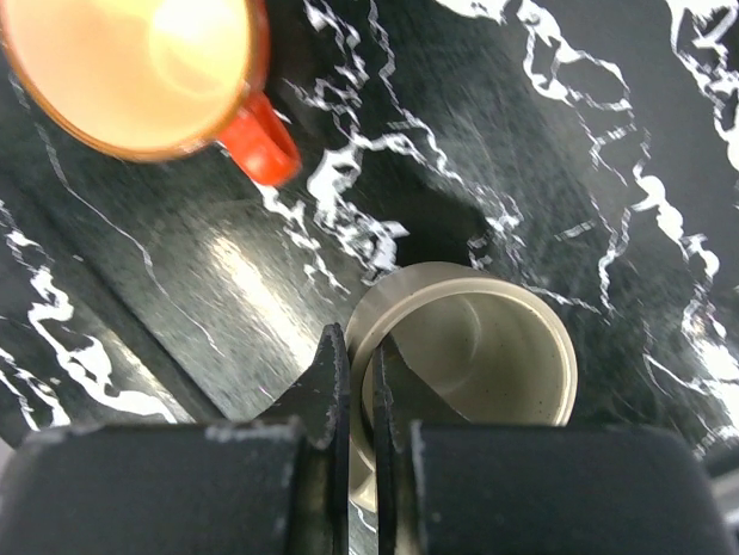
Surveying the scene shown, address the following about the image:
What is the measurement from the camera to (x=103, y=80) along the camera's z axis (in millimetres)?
127

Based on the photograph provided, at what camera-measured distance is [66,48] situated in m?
0.121

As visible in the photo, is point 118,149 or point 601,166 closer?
point 118,149

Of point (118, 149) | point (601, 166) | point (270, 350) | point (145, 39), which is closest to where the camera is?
point (118, 149)

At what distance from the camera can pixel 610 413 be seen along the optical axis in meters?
0.216

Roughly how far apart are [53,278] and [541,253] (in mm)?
204

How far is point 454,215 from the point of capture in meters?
0.185

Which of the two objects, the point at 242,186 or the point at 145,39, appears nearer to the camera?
the point at 145,39

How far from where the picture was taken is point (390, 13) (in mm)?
161

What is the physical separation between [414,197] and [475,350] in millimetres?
63

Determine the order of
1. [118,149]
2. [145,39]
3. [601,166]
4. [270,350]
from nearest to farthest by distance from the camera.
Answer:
[118,149] < [145,39] < [601,166] < [270,350]

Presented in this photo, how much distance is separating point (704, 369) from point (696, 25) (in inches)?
5.59

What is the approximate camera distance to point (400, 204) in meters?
0.184

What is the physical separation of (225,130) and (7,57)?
0.355 feet

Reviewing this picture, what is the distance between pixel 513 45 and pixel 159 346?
7.39 inches

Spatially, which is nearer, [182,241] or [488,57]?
[488,57]

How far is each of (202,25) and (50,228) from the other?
10.2 cm

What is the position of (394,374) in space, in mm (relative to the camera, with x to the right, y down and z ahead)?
(6, 21, 103)

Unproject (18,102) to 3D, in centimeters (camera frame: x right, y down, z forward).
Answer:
(-13.0, -6.5, 17.2)

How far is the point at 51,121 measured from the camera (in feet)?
0.572

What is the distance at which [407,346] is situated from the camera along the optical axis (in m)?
0.181

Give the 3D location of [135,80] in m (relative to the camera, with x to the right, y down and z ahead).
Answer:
(-0.070, -0.059, 0.139)

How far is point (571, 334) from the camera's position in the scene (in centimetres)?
20.2
